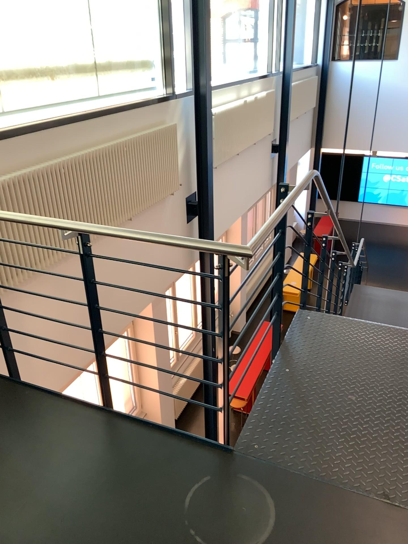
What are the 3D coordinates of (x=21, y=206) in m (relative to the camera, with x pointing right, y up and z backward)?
(-1.24, 0.41, -3.07)

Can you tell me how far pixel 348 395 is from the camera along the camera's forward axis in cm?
227

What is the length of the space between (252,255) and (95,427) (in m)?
1.16

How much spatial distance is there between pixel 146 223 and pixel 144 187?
0.38 meters

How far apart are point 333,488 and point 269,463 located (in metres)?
0.27

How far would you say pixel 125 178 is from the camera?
4.24m

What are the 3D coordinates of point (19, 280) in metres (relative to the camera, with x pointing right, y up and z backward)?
(-1.19, -0.09, -2.91)

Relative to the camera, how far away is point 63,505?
1758 mm

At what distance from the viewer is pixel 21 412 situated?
2234 mm

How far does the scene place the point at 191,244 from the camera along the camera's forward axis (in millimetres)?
1607

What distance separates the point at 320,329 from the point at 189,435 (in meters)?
1.15

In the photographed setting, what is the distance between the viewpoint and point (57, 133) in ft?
11.4

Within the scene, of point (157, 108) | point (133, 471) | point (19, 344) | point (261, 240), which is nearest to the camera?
point (261, 240)

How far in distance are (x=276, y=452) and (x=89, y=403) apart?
947 mm

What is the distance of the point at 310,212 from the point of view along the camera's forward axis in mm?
3400

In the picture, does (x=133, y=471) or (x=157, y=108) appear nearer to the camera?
(x=133, y=471)

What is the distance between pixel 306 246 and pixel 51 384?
221 centimetres

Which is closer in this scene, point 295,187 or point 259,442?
point 259,442

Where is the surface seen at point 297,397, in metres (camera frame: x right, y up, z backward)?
(0.48, -0.66, -2.27)

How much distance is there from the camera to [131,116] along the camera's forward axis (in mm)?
4355

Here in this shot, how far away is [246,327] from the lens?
2104 millimetres

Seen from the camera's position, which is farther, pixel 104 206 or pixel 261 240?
pixel 104 206

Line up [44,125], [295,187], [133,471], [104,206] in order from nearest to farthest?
[133,471], [295,187], [44,125], [104,206]
